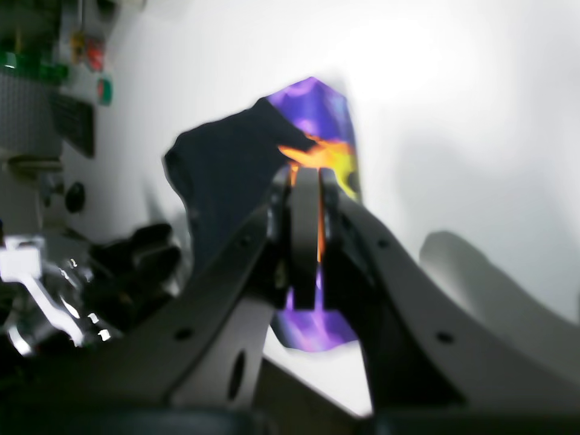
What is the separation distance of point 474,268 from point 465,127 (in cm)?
8.5

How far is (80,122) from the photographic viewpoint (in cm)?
79.9

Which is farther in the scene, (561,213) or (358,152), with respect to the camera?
(358,152)

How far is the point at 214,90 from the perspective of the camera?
15.73 inches

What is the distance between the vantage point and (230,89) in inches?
14.79

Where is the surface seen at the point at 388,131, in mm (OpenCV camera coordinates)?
(70, -61, 229)

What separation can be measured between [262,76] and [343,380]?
291 millimetres

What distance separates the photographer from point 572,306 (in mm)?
157

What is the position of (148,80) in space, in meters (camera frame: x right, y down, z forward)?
(-0.223, -0.218, 0.540)

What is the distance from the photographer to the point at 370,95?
239 millimetres

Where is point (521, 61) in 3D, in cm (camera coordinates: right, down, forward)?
(12.3, -8.3, 16.7)

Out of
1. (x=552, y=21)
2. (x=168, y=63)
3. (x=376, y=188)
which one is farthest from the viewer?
(x=168, y=63)

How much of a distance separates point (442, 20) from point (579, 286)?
6.70 inches

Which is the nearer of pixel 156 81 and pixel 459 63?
pixel 459 63

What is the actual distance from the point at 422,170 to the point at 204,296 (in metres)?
0.183

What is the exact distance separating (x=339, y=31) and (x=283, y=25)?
0.071m

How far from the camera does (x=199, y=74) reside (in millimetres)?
424

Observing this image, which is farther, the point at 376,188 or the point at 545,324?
the point at 376,188

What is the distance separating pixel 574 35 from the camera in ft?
0.491

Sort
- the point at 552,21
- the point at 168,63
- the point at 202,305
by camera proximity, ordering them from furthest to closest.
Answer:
the point at 168,63 > the point at 552,21 > the point at 202,305

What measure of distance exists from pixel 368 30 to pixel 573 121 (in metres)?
0.148

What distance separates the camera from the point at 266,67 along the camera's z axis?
1.073 feet

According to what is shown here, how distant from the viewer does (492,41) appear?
0.177 metres
